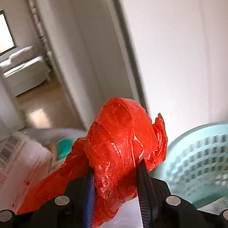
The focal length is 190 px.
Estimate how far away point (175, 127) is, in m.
0.78
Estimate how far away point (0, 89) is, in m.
2.00
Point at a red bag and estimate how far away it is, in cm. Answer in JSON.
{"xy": [120, 147], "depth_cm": 10.4}
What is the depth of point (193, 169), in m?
0.40
